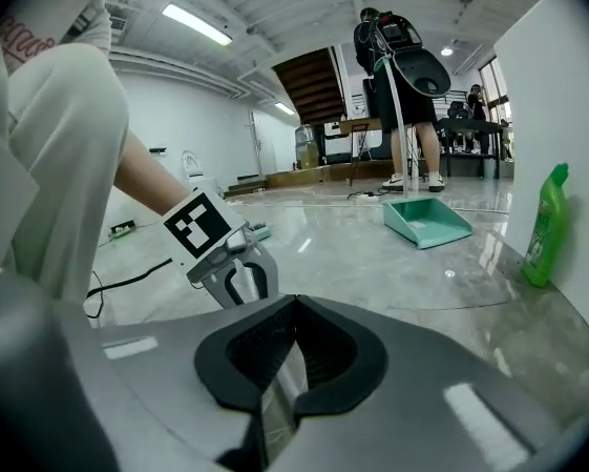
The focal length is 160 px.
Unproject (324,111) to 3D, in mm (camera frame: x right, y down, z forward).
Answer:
(814, -3370, 3525)

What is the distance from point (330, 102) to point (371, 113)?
2.82 meters

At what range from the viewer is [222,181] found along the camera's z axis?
10.573ft

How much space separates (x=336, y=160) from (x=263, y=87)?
2.65 metres

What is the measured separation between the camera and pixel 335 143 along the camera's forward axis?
10.107ft

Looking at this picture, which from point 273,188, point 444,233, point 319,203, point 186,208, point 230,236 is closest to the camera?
point 186,208

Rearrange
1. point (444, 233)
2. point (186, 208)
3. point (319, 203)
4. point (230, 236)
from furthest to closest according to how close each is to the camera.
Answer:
point (319, 203)
point (444, 233)
point (230, 236)
point (186, 208)

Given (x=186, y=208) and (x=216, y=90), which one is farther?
(x=216, y=90)

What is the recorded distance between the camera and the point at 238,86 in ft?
8.60

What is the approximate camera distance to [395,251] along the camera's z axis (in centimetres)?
38.9

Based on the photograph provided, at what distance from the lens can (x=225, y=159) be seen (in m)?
3.24

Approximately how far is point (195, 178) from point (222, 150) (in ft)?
4.07

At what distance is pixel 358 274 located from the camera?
0.34 metres

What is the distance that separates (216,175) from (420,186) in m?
3.56

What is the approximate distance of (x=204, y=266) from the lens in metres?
0.21

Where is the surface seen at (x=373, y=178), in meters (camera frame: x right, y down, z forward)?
(1.307, -0.947, 2.336)

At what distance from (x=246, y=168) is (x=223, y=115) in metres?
1.46

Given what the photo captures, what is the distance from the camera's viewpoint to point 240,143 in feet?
11.88

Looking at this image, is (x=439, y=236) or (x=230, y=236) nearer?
(x=230, y=236)

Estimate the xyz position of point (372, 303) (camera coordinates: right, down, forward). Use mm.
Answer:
(141, 126, 263)

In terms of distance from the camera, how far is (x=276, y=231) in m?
0.71

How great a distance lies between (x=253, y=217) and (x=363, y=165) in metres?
2.17

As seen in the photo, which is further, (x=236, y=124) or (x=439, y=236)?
(x=236, y=124)
